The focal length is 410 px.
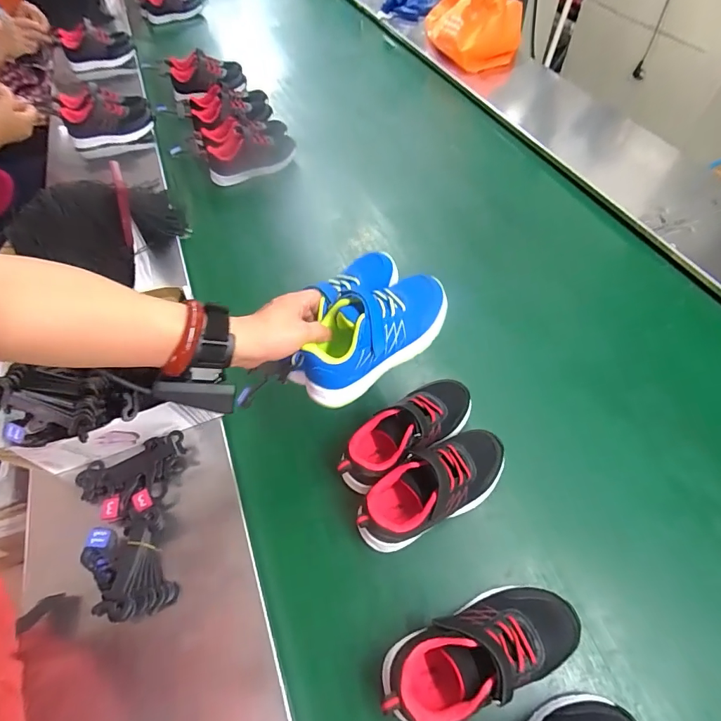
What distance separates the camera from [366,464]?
475mm

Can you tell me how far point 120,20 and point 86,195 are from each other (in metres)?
1.573

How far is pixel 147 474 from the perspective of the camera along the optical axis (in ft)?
1.676

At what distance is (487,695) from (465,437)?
253mm

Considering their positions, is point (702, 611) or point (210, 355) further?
point (702, 611)

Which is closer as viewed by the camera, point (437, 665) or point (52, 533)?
point (437, 665)

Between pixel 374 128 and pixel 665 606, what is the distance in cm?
111.4

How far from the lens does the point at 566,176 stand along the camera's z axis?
2.751 feet

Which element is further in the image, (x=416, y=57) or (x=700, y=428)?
(x=416, y=57)

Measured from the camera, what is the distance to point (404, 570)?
0.471 meters

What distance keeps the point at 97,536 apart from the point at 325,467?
26.3 centimetres

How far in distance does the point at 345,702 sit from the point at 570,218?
816mm

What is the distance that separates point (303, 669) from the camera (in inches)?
17.08

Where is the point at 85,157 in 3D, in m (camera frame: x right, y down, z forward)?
(-0.692, -0.511, 1.039)

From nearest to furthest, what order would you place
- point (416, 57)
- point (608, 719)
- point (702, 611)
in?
point (608, 719) < point (702, 611) < point (416, 57)

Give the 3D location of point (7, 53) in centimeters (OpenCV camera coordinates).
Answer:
(-107.4, -93.3, 125.7)

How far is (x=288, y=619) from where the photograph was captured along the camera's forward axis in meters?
0.461

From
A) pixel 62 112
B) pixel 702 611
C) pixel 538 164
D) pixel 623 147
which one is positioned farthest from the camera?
pixel 623 147

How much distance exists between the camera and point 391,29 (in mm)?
1363

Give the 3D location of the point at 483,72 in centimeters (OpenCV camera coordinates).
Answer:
(33.6, -79.0, 113.2)

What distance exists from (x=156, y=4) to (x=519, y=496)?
210.1 centimetres

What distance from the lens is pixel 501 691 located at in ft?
1.129

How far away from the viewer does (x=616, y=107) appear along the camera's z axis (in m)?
1.659
